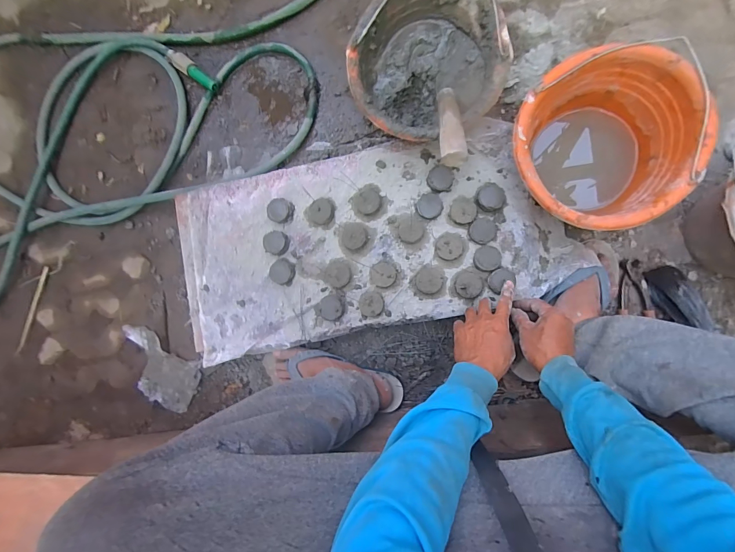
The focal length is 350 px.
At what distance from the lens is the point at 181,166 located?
2.393 feet

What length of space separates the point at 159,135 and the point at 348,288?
21.10 inches

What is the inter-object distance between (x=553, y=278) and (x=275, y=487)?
1.701 feet

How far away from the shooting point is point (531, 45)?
25.85 inches

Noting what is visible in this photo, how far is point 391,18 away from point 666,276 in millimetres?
628

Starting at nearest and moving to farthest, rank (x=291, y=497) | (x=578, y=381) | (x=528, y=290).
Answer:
(x=291, y=497) < (x=578, y=381) < (x=528, y=290)

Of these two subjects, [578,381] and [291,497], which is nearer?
[291,497]

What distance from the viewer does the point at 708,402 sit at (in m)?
0.39

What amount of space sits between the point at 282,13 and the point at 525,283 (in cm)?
72.1

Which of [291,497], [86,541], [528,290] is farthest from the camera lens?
[528,290]

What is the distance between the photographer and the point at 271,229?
2.100ft

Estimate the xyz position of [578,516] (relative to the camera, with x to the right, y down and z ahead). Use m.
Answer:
(0.220, 0.251, 0.361)

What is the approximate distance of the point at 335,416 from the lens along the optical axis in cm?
51.3

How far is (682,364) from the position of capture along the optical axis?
435mm

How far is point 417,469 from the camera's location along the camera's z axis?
330mm

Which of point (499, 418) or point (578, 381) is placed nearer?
point (578, 381)

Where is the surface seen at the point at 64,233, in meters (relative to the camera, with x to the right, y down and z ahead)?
(-0.650, -0.091, 0.741)

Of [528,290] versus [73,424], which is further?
[73,424]

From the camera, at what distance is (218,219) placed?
25.82 inches

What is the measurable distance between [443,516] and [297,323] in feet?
1.28

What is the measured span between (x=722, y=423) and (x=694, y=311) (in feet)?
0.72

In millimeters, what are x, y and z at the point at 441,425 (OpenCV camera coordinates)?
(81, 163, 378)

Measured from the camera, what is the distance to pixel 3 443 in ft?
2.48
